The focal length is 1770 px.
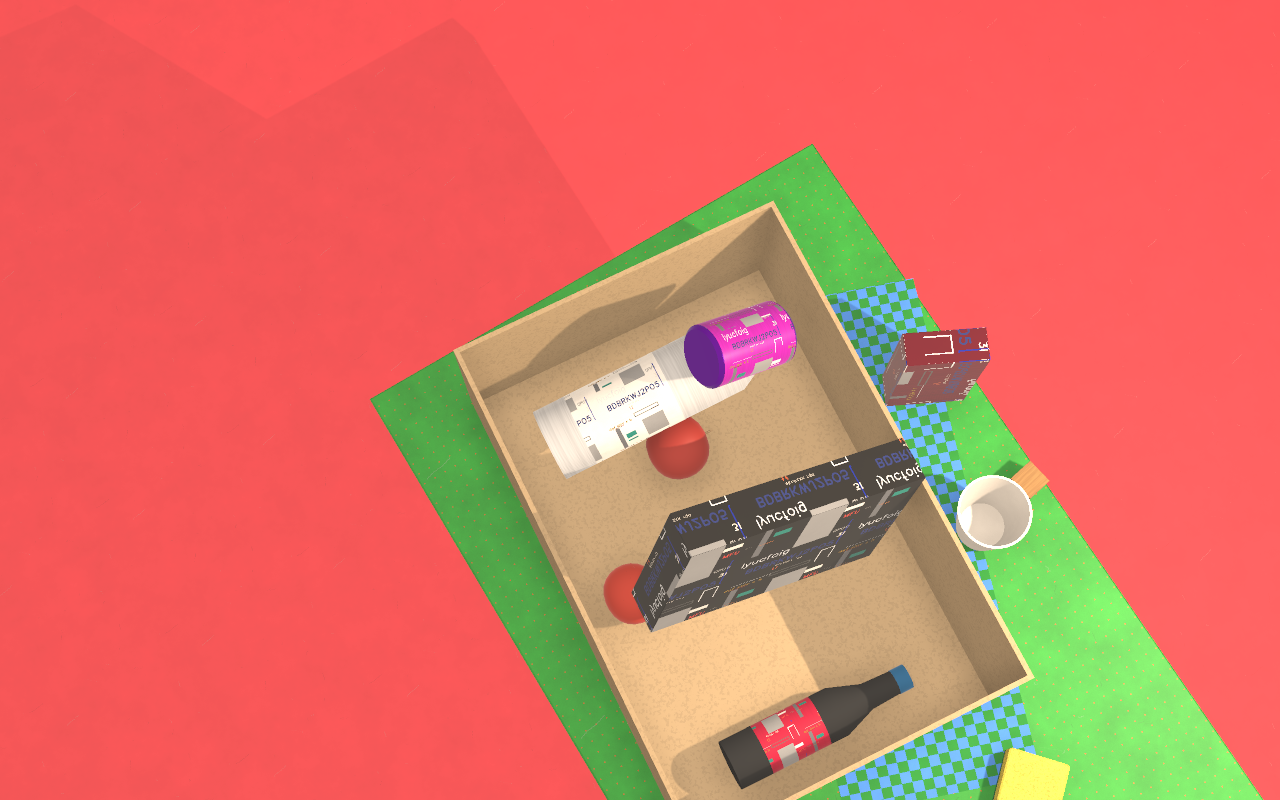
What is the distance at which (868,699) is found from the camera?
80.00 inches

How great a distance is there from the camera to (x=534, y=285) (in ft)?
9.508

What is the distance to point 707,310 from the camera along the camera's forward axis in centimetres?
220.2

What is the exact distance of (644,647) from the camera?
2094 mm

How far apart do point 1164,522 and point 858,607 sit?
895 millimetres

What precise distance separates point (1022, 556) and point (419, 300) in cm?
117.6

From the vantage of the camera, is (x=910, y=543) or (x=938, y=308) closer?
(x=910, y=543)

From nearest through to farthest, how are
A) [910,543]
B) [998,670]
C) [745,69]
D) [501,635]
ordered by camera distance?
[998,670] → [910,543] → [501,635] → [745,69]

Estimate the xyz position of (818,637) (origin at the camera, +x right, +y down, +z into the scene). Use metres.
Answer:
(0.212, 0.281, 2.097)

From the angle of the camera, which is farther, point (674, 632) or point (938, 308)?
point (938, 308)

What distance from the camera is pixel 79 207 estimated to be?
9.626 ft

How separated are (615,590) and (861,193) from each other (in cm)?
112.9

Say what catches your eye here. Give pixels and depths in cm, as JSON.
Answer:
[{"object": "box", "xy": [935, 366], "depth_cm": 201.2}]

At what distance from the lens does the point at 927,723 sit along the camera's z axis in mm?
2070

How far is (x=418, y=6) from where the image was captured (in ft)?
9.938

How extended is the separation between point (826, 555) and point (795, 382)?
268 mm

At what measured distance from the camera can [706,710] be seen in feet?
6.806

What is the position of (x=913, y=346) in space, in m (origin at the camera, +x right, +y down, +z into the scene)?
(0.310, -0.061, 2.007)
